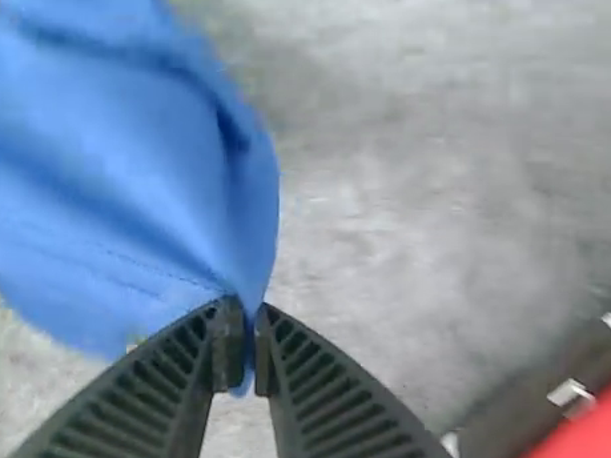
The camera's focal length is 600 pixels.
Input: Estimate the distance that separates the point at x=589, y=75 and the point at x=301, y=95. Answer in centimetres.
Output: 11.5 cm.
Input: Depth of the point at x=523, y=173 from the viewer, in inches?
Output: 9.9 in.
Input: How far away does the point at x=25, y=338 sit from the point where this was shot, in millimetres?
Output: 252 mm.
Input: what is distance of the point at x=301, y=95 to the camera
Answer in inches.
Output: 9.3 in.
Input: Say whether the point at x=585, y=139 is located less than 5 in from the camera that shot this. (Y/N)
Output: N.
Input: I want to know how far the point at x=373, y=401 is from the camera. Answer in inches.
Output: 4.0 in.
